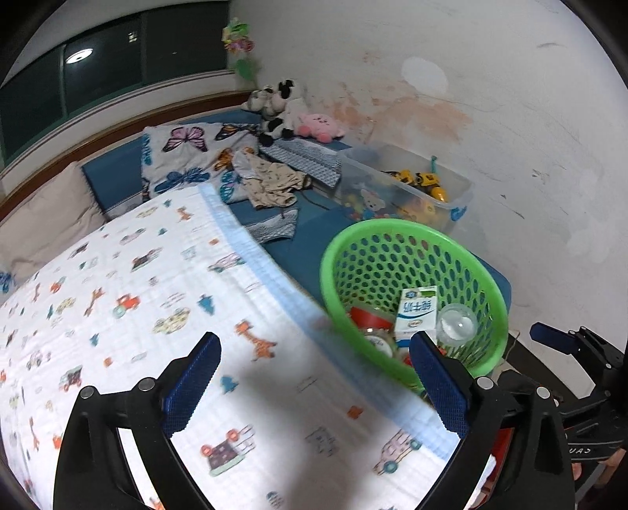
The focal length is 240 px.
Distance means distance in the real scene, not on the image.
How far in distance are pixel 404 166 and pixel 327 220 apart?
15.50 inches

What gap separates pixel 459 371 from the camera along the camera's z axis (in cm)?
7.4

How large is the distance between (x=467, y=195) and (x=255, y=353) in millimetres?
738

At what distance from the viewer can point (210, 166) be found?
95.4cm

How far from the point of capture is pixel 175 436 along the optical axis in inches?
5.86

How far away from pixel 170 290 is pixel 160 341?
2.85 inches

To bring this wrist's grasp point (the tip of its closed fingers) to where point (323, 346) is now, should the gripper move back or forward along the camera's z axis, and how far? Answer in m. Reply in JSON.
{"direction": "forward", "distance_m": 0.096}

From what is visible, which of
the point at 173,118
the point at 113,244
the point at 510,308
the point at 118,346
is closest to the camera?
the point at 118,346

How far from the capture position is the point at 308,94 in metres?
1.056

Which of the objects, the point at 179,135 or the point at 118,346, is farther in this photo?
the point at 179,135

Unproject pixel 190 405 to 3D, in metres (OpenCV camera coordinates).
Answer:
(-0.046, 0.052, 0.071)

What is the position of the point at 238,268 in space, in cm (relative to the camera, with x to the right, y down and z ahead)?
(-9.4, 0.2, 29.6)

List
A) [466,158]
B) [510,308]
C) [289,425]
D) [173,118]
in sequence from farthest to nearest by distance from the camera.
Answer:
[173,118] → [510,308] → [466,158] → [289,425]

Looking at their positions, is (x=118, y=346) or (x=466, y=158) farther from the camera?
(x=466, y=158)

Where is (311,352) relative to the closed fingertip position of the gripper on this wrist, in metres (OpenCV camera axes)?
(-0.002, 0.047, 0.092)

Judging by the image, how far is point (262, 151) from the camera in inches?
45.19

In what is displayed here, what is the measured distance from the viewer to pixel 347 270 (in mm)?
369

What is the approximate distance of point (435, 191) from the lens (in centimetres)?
72.3

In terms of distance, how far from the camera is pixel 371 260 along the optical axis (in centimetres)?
40.1

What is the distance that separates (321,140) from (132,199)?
948 mm

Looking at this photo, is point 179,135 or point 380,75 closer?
point 380,75

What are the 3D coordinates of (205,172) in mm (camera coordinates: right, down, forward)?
(-482, -421, 943)

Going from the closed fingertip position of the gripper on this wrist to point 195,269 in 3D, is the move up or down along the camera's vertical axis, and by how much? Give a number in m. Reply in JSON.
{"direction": "up", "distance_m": 0.031}

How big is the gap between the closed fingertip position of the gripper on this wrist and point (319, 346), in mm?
105

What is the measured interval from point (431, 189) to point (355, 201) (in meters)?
0.278

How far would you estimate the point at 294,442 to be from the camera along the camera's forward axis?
161mm

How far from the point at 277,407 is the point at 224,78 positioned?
2111mm
